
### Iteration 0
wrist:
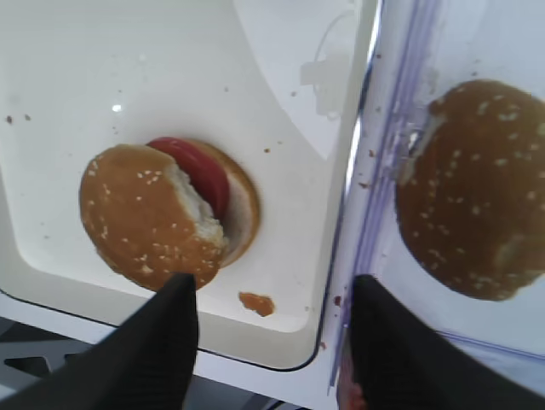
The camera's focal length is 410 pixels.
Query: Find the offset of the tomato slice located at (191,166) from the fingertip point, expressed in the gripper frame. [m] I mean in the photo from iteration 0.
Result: Left: 0.044 meters, up: 0.005 meters, forward: 0.113 meters.

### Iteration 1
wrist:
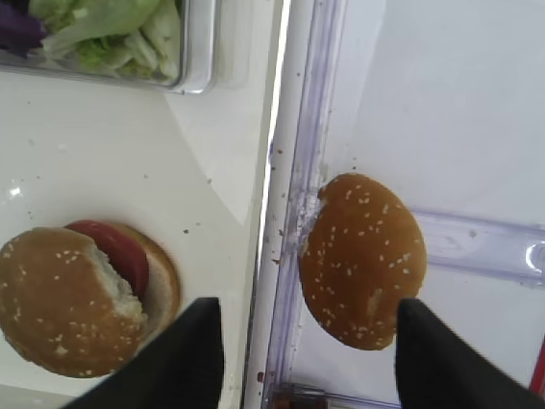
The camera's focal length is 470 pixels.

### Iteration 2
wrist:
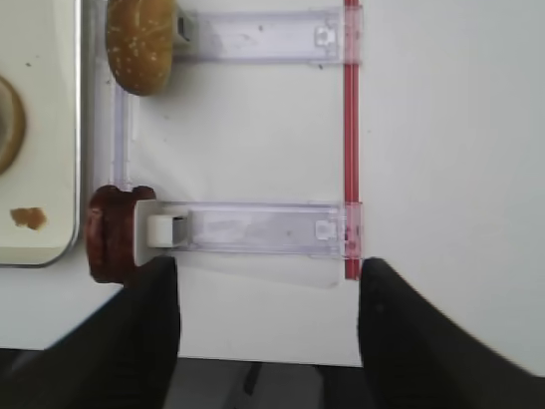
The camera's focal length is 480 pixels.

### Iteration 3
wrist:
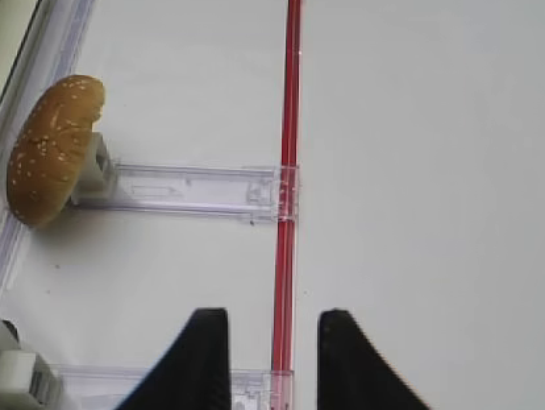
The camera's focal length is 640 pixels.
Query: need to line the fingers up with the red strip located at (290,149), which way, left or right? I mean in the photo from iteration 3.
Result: Right.
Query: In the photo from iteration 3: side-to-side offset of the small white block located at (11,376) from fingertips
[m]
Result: Left: 0.117 meters.
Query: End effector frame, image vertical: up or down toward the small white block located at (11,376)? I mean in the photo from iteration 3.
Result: Down.
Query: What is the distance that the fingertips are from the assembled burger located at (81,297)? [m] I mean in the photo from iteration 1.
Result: 0.165 meters.
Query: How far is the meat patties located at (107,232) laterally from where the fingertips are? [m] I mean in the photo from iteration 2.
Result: Left: 0.095 meters.
